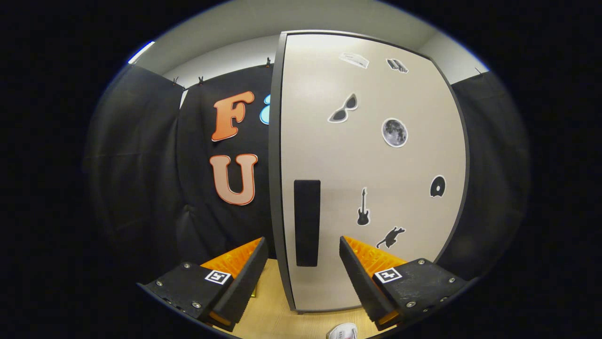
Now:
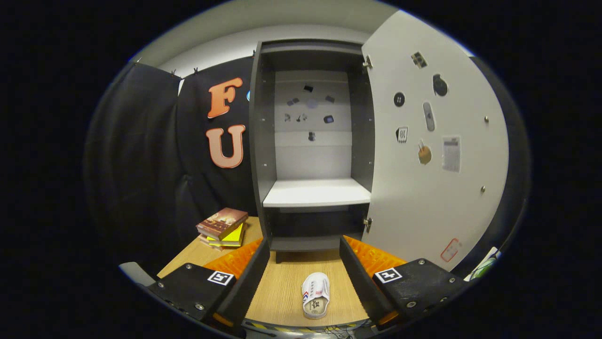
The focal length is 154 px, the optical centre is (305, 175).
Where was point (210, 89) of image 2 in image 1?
[216, 104]
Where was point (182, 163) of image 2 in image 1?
[184, 191]
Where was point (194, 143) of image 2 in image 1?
[196, 168]
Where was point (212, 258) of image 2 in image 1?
hidden
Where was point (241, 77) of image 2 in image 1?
[253, 90]
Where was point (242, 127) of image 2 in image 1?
[254, 157]
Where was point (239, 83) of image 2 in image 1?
[250, 98]
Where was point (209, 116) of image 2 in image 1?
[213, 138]
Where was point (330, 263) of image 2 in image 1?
[356, 311]
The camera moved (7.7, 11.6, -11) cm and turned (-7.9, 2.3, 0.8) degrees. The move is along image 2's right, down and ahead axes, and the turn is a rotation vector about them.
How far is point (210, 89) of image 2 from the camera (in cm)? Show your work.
Match in image 1: (216, 104)
Lens distortion: too large to triangulate
Depth by eye ~ 70.4 cm
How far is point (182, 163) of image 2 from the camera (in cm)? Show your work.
Match in image 1: (184, 191)
Lens distortion: too large to triangulate
Depth by eye ~ 78.4 cm
